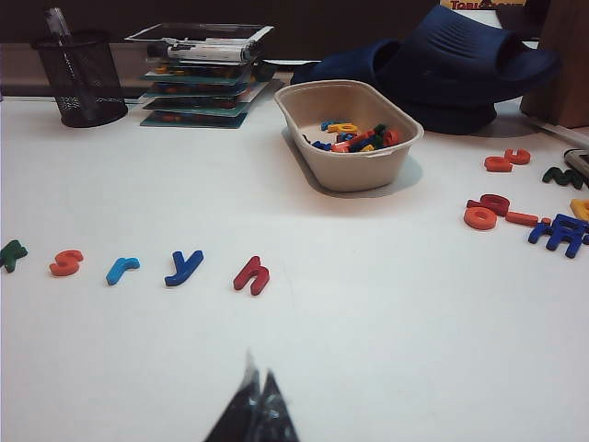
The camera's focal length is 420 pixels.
* **camera distance the spot at 279,52 minus the spot at 295,115:** 0.166 meters
* **the spot at 519,284 depth:** 0.288 meters
* **closer one (the spot at 183,31, the spot at 366,87):** the spot at 366,87
* **farther from viewpoint the spot at 482,29 vs the spot at 294,245:** the spot at 482,29
